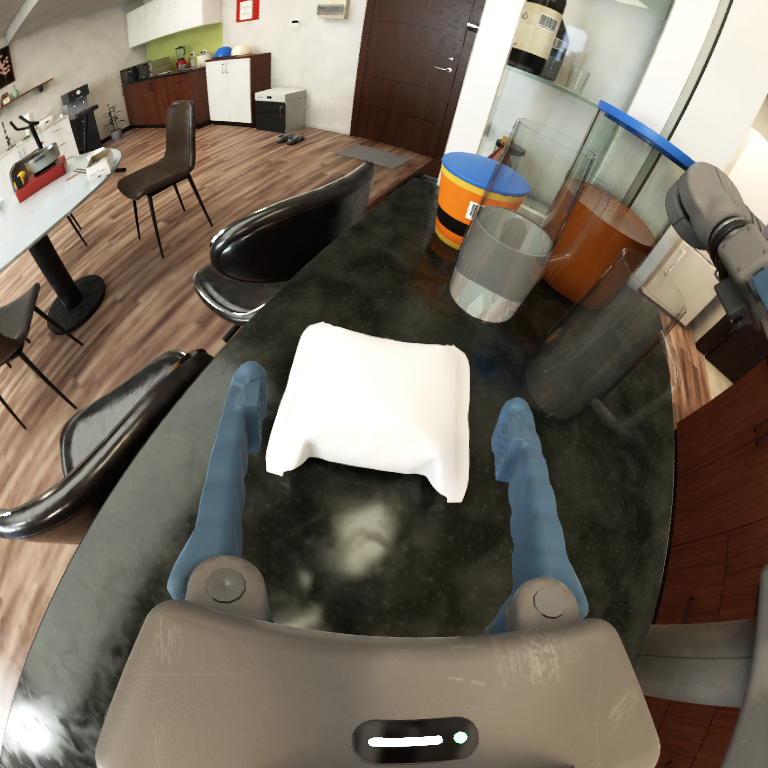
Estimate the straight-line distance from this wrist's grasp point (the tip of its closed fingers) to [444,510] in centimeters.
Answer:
16.1

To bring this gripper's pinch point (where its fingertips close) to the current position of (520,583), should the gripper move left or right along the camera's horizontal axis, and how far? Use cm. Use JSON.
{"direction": "right", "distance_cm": 4.2}

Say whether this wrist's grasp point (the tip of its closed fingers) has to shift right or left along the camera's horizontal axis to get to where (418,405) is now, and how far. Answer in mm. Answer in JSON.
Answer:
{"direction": "right", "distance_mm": 26}

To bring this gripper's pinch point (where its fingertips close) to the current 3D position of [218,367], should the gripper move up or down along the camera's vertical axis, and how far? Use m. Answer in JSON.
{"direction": "up", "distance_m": 0.029}

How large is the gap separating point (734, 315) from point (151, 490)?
0.545 metres

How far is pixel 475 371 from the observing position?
37.0cm

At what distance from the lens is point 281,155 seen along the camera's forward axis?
101.40 inches

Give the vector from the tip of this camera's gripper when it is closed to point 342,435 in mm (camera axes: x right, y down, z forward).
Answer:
(-31, 27, 69)

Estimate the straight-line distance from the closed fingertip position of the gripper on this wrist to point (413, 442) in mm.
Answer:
81

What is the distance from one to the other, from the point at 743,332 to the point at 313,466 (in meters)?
3.449

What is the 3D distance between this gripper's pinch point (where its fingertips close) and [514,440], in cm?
7.0

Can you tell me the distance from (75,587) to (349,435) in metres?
0.324

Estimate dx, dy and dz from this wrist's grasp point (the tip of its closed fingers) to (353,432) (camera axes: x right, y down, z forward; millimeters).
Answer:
(-23, 24, 70)

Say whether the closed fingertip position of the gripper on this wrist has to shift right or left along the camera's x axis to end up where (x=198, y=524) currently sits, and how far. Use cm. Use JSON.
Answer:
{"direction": "left", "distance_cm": 4.9}

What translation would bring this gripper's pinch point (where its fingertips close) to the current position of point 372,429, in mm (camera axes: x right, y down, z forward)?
(-9, 22, 70)

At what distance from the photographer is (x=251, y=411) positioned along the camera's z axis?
0.133m

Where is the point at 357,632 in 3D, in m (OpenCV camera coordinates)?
(-0.022, 0.204, 0.222)

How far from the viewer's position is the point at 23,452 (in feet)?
3.146

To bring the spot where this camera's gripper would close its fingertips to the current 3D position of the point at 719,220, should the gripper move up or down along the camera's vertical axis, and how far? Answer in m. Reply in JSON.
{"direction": "up", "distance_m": 0.161}

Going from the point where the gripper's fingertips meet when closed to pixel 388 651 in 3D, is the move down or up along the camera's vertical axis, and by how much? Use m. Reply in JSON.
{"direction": "down", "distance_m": 0.034}
